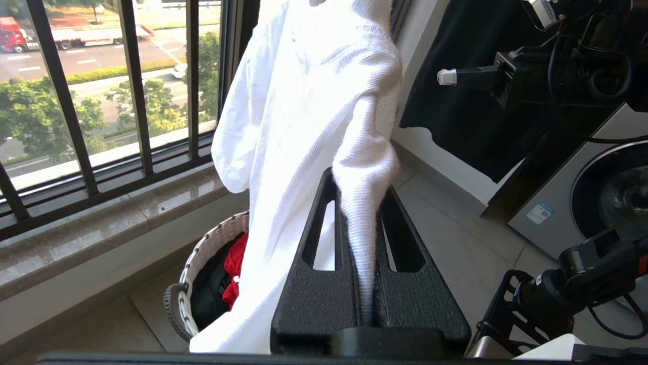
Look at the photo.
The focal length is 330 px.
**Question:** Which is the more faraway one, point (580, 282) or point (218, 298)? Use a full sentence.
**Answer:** Comparing point (218, 298) and point (580, 282), the more distant object is point (218, 298).

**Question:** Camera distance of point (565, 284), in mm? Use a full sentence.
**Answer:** Point (565, 284) has a depth from the camera of 595 millimetres.

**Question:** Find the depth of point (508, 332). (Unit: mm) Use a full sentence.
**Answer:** Point (508, 332) lies at roughly 616 millimetres from the camera.

